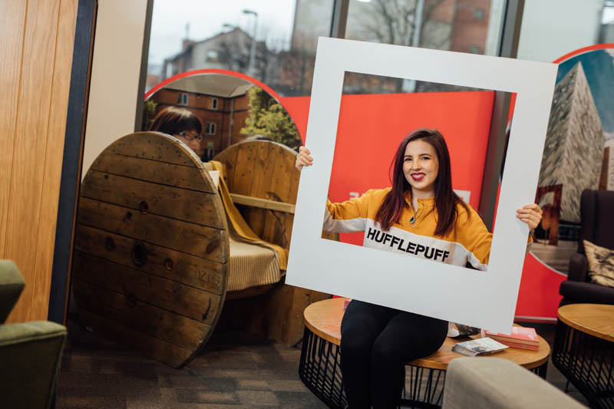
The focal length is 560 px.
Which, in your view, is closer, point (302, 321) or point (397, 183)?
point (397, 183)

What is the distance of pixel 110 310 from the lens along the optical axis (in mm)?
2930

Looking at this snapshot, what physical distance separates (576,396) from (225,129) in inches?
101

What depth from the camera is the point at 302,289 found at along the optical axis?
3141 millimetres

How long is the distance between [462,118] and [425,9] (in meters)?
1.04

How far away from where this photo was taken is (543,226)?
4.14 m

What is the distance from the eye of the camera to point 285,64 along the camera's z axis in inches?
148

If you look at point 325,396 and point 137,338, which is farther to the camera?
point 137,338

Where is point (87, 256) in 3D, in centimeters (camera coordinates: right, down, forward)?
(-118, 28, 300)

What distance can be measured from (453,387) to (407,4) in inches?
135

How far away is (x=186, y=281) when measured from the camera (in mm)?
2625

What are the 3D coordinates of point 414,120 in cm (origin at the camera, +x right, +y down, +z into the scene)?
(41, -32, 211)

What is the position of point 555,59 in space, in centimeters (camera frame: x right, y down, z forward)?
(180, -105, 404)

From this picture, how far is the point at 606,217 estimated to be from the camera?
3879 mm

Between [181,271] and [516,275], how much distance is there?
1542mm

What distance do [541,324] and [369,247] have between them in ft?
9.17

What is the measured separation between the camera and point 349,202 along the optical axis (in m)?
2.04

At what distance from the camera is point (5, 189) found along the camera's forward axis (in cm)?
170

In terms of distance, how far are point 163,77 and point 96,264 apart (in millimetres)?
1252

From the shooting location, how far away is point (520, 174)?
5.74ft

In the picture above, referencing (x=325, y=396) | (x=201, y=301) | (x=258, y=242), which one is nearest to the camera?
(x=325, y=396)

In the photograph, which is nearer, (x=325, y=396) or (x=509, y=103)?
(x=325, y=396)

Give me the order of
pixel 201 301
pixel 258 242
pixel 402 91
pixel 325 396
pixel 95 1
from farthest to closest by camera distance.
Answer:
1. pixel 402 91
2. pixel 258 242
3. pixel 201 301
4. pixel 325 396
5. pixel 95 1
